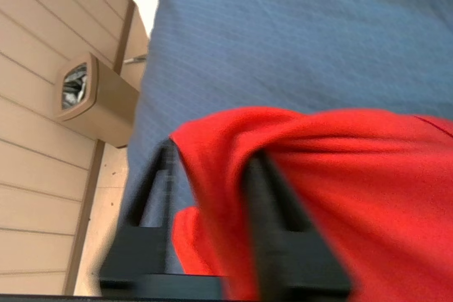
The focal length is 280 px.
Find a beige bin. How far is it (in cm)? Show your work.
Pixel: (96, 114)
Edges: (81, 133), (111, 69)
Apparent size = sqrt((111 - 81)**2 + (133 - 69)**2) = 71 px
Actual size ~ 24.9 cm
Depth = focal length * actual size / apparent size = 280 * 24.9 / 71 = 98.2 cm
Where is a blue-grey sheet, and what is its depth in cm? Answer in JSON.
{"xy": [303, 55], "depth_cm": 18.5}
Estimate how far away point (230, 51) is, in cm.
22.1
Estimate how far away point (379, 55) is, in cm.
16.2
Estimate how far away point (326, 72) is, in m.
0.174
